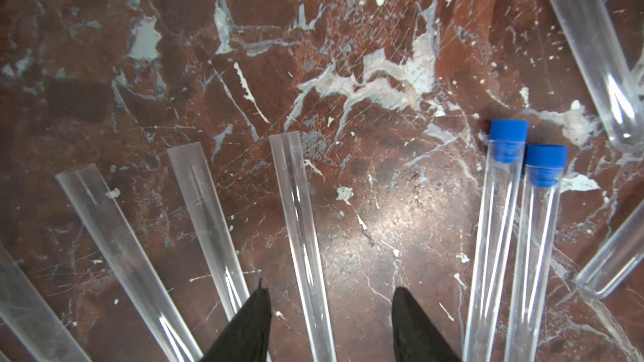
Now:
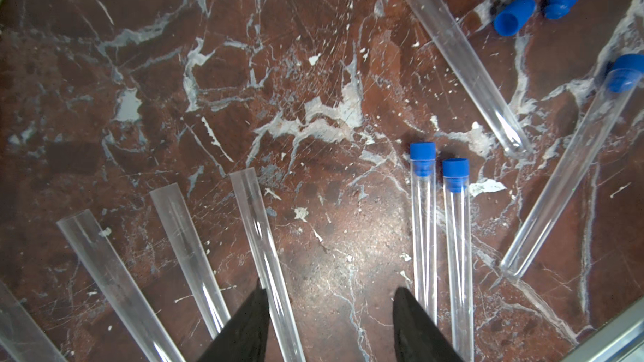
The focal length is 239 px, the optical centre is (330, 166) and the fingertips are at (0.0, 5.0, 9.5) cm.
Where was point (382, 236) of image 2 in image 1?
[439, 231]
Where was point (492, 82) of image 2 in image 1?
[617, 44]
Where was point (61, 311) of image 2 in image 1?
[63, 277]
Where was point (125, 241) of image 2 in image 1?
[136, 206]
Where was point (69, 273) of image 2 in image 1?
[72, 237]
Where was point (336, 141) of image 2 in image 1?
[397, 108]
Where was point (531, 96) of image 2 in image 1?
out of view
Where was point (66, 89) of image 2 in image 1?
[70, 11]
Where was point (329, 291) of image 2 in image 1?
[367, 288]
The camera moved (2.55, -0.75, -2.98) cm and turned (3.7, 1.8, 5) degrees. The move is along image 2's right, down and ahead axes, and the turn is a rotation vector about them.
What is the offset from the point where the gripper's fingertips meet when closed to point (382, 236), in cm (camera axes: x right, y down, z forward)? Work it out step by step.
Same point in image 1: (439, 231)
Lens distortion: small
Corrected for the turn = (439, 231) rotated by (-3.7, -1.8, -5) degrees = (438, 237)
Disparity in x = 438 − 382 = 56 px
Pixels from centre = 438 − 330 = 108 px
Depth = (focal length × move right − pixels from centre × move ahead) / disparity = (239 × 2.55 − 108 × (-2.98)) / 56 = (609.45 − (-321.84)) / 56 = 931.29 / 56 = 16.6 cm
Right of the camera ≈ 3.7 cm
Down from the camera ≈ 4.6 cm
Offset = (right, down, depth) − fingertips = (3.7, 4.6, 16.6) − (0.0, 5.0, 9.5) = (3.7, -0.4, 7.1) cm
Would the fingertips close on that exact spot? no
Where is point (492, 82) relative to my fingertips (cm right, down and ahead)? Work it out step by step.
Same point in image 1: (617, 44)
Lens distortion: small
Corrected for the turn = (617, 44) rotated by (-3.7, -1.8, -5) degrees = (581, 44)
Disparity in x = 581 − 492 = 89 px
Pixels from centre = 581 − 330 = 251 px
Depth = (focal length × move right − pixels from centre × move ahead) / disparity = (239 × 2.55 − 251 × (-2.98)) / 89 = (609.45 − (-747.98)) / 89 = 1357.43 / 89 = 15.3 cm
Right of the camera ≈ 10.4 cm
Down from the camera ≈ -5.1 cm
Offset = (right, down, depth) − fingertips = (10.4, -5.1, 15.3) − (0.0, 5.0, 9.5) = (10.4, -10.1, 5.8) cm
Would the fingertips close on that exact spot? no
